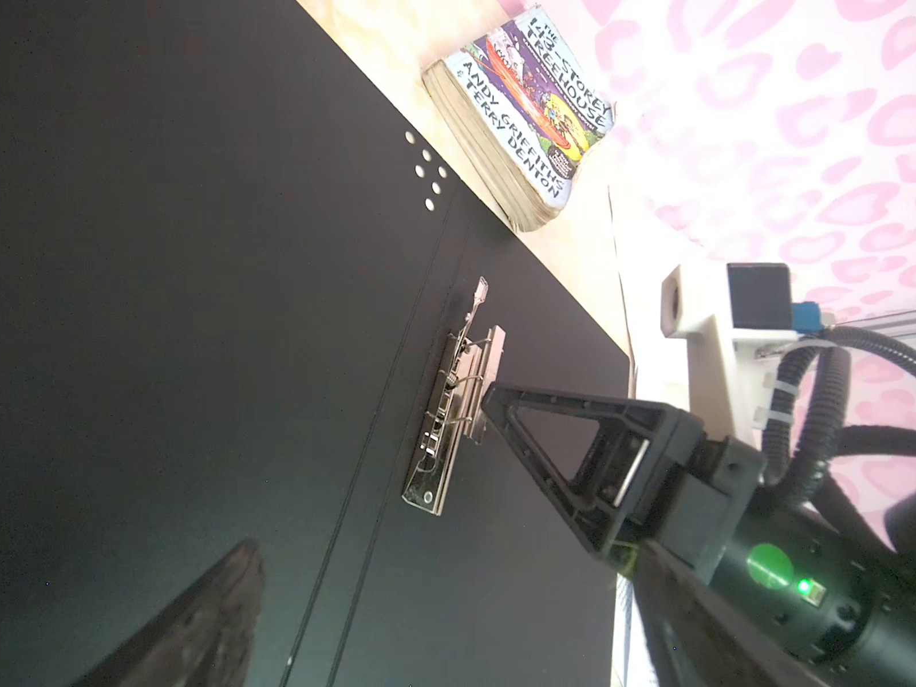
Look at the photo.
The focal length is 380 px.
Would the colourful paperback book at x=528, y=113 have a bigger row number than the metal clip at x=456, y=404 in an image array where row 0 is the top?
no
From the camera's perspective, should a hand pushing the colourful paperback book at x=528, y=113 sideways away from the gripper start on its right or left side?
left
